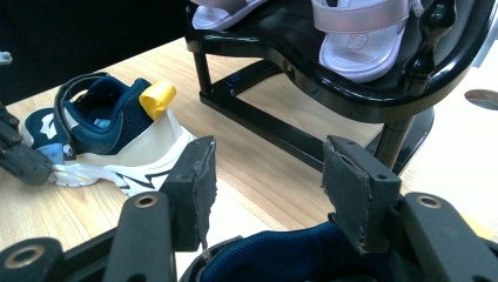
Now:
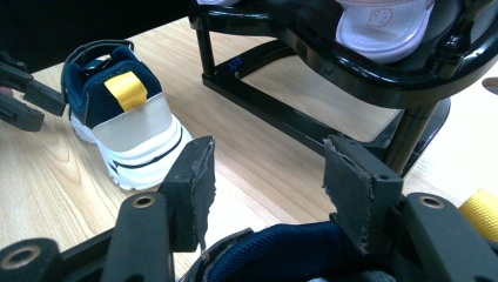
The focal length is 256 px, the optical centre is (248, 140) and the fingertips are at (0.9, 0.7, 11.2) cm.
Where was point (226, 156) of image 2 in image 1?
[222, 170]
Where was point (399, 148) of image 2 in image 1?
[383, 159]
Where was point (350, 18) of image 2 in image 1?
[331, 41]
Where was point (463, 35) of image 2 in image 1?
[427, 59]
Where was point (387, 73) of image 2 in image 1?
[364, 91]
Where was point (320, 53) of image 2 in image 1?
[305, 74]
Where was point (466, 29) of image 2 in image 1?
[429, 54]
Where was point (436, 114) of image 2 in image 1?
[418, 126]
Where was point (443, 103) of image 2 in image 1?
[427, 116]
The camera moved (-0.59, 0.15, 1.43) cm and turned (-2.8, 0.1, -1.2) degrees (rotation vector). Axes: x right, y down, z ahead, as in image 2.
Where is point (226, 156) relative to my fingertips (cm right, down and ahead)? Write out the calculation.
In image 1: (222, 170)
Lens distortion: small
Corrected for the turn = (222, 170) rotated by (2.8, -0.1, 1.2) degrees = (221, 157)
Disparity in x = 221 - 226 = -5 px, too small to triangulate
Estimated depth ≈ 25.6 cm
Right of the camera = (x - centre x) · depth / focal length = (226 - 248) · 25.6 / 256 = -2.2 cm
Down from the camera = (y - centre y) · depth / focal length = (156 - 140) · 25.6 / 256 = 1.6 cm
Offset = (right, down, depth) - fingertips = (-2.2, 1.6, 25.6) - (0.9, 0.7, 11.2) = (-3.1, 0.9, 14.4) cm
Between the fingers? no
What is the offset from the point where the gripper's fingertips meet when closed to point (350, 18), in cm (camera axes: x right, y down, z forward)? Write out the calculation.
In image 1: (331, 41)
Lens distortion: small
Corrected for the turn = (331, 41) rotated by (2.8, -0.1, 1.2) degrees = (334, 28)
Disparity in x = 334 - 350 = -16 px
Pixels from centre = 334 - 248 = 86 px
Depth = (focal length · move right - pixels from centre · move ahead) / disparity = (256 · (-0.59) - 86 · 1.43) / (-16) = (-151.04 - 122.98) / (-16) = -274.02 / (-16) = 17.1 cm
Right of the camera = (x - centre x) · depth / focal length = (350 - 248) · 17.1 / 256 = 6.8 cm
Down from the camera = (y - centre y) · depth / focal length = (18 - 140) · 17.1 / 256 = -8.1 cm
Offset = (right, down, depth) - fingertips = (6.8, -8.1, 17.1) - (0.9, 0.7, 11.2) = (5.9, -8.8, 5.9) cm
Between the fingers? no
